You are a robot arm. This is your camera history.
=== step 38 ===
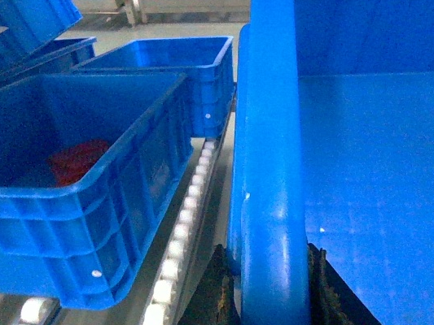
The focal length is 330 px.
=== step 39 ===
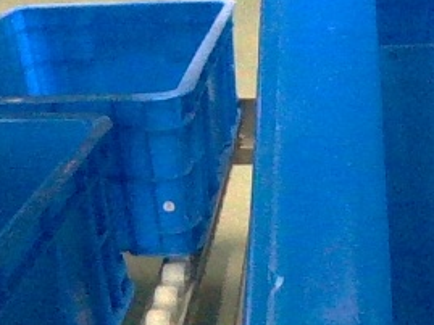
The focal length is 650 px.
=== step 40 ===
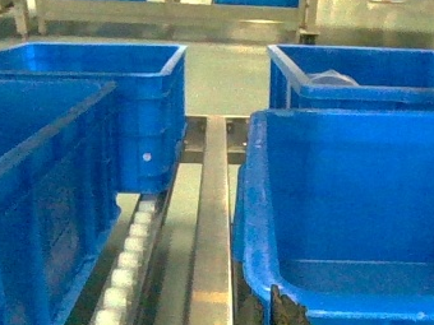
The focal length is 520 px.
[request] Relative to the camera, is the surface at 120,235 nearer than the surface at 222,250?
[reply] no
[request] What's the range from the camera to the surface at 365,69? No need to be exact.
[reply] The surface at 365,69 appears at a camera distance of 40 inches.
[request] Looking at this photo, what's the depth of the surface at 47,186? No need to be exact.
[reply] The surface at 47,186 sits 15 inches from the camera.
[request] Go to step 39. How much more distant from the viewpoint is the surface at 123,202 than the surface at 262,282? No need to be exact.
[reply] The front-to-back separation from the surface at 262,282 back to the surface at 123,202 is 20 inches.
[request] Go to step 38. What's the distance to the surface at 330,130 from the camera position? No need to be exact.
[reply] The surface at 330,130 sits 11 inches from the camera.
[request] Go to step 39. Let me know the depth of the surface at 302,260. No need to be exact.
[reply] The camera's distance to the surface at 302,260 comes out to 3 inches.
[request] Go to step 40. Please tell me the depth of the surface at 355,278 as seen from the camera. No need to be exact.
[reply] In camera coordinates, the surface at 355,278 has a depth of 20 inches.
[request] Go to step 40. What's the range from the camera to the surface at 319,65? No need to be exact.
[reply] The image puts the surface at 319,65 at a depth of 41 inches.
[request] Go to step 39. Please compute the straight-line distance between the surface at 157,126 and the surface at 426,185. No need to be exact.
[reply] The distance from the surface at 157,126 to the surface at 426,185 is 13 inches.
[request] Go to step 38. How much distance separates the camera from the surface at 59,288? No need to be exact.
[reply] The surface at 59,288 is at a depth of 14 inches.
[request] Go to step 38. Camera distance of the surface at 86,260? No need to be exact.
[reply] Seen from the camera, the surface at 86,260 lies at a depth of 13 inches.
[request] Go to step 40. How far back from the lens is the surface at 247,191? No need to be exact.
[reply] The z-distance from the camera to the surface at 247,191 is 12 inches.
